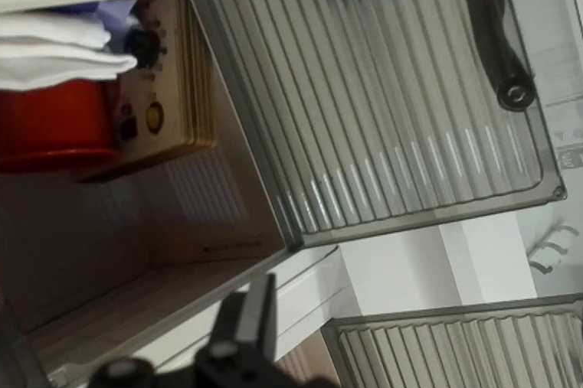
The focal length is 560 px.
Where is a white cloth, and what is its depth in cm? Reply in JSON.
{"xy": [24, 54], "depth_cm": 33.0}
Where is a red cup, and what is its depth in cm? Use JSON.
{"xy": [47, 123], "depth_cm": 38.4}
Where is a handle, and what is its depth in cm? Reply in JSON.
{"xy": [510, 79], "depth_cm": 30.5}
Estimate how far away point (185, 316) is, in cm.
34.5
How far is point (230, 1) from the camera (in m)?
0.367
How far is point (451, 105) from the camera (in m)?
0.327
